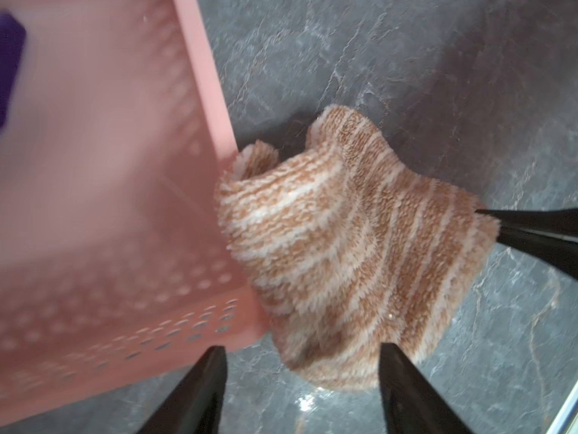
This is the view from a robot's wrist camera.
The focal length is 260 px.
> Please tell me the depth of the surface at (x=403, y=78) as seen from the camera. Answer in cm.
Relative to the camera, the surface at (x=403, y=78) sits at a depth of 23 centimetres.
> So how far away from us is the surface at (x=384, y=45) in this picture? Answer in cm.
The surface at (x=384, y=45) is at a depth of 23 centimetres.
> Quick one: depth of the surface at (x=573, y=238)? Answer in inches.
Looking through the camera, the surface at (x=573, y=238) is about 4 inches away.
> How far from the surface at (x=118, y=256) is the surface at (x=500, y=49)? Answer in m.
The direct distance between the surface at (x=500, y=49) and the surface at (x=118, y=256) works out to 0.38 metres.
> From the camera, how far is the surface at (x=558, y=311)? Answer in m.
The surface at (x=558, y=311) has a depth from the camera of 0.23 metres.
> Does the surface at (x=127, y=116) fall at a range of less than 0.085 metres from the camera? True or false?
false
